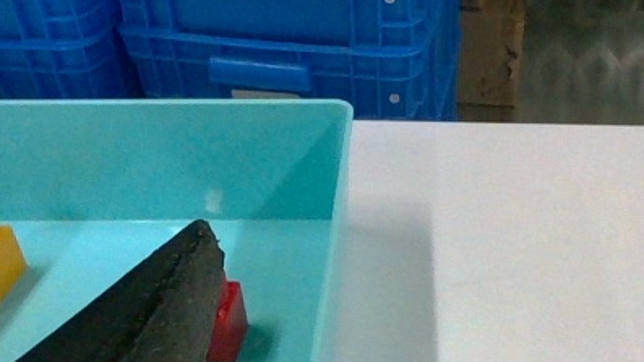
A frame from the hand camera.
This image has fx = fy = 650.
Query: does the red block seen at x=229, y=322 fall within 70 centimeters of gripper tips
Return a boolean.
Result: True
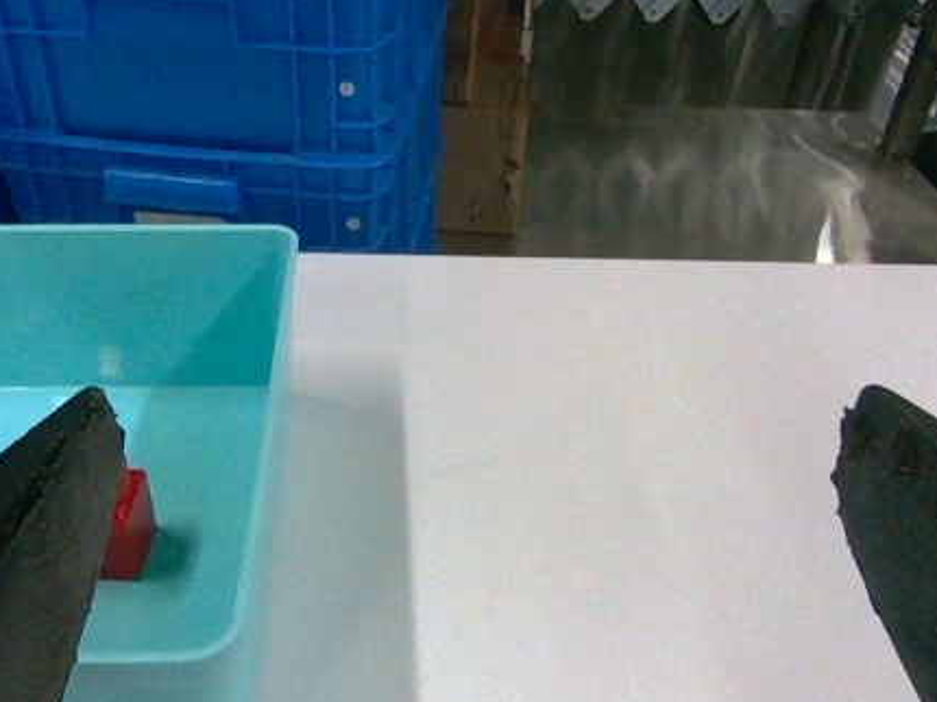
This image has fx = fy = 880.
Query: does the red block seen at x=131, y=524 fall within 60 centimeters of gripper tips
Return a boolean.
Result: True
